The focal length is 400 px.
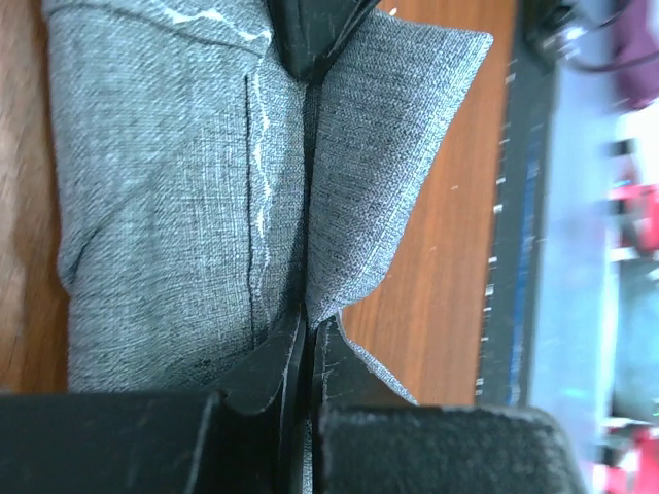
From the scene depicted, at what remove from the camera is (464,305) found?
27.8cm

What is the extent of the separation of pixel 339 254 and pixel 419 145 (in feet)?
0.138

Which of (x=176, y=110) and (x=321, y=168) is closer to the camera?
(x=176, y=110)

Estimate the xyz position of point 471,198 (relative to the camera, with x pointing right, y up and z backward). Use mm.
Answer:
(95, 37, -283)

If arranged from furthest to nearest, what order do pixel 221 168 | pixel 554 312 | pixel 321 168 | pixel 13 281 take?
1. pixel 554 312
2. pixel 321 168
3. pixel 221 168
4. pixel 13 281

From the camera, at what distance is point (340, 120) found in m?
0.137

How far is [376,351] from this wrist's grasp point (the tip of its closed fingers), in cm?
6.6

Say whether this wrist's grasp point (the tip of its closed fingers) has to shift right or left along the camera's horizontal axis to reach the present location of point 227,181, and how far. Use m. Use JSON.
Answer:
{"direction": "left", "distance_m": 0.023}

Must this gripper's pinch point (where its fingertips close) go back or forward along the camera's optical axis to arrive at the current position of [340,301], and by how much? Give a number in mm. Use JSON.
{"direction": "back", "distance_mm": 22}

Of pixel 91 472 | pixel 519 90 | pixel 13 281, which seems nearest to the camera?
pixel 91 472

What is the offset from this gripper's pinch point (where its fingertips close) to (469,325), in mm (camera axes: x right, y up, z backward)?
(102, -29, -135)

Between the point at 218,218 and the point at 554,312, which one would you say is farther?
the point at 554,312

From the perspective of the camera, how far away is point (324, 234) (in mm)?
135

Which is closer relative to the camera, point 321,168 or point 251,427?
point 251,427

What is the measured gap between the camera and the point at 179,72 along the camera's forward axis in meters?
0.101

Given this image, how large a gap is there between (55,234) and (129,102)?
0.125 ft

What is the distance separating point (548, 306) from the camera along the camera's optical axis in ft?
1.386

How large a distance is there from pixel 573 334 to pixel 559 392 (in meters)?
0.085

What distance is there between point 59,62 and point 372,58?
0.089m

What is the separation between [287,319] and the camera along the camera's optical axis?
12.7cm

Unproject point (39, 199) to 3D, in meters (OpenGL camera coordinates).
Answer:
(-0.072, 0.012, -0.097)

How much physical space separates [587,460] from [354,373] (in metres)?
0.677

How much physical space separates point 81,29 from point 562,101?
0.501 meters

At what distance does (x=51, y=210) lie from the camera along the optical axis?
9.9cm

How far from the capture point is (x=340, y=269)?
12.7 centimetres

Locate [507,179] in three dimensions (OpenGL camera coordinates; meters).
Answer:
(0.142, 0.059, -0.332)

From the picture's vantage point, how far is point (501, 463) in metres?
0.031
